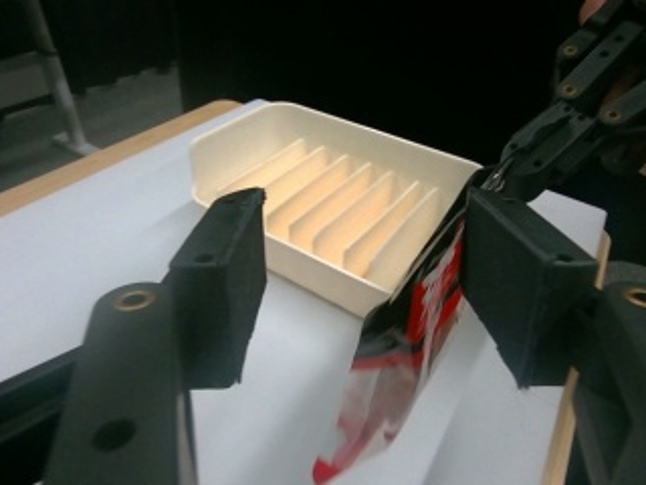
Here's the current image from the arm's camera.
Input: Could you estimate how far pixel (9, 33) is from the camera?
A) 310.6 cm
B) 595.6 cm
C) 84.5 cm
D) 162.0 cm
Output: D
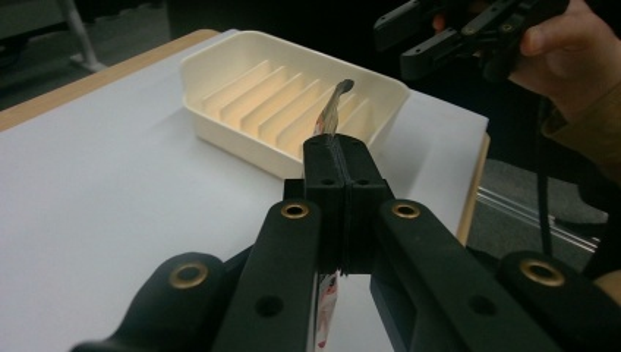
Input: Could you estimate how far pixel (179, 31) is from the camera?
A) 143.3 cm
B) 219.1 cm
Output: A
